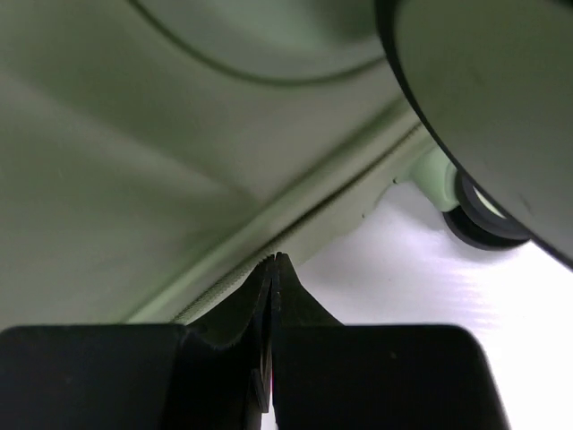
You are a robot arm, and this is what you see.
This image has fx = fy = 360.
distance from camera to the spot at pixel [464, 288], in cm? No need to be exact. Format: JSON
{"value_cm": 21}
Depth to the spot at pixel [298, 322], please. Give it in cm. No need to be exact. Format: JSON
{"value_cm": 8}
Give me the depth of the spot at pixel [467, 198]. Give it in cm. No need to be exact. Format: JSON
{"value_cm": 20}
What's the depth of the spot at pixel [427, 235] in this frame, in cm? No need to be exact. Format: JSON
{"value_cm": 22}
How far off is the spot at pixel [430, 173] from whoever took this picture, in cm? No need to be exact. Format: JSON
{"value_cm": 21}
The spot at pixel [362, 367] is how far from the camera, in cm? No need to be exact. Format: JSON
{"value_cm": 3}
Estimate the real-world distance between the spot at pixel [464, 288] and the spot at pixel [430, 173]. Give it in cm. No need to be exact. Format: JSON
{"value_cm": 7}
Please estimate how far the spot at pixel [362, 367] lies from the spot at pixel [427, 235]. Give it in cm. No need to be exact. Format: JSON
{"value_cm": 21}
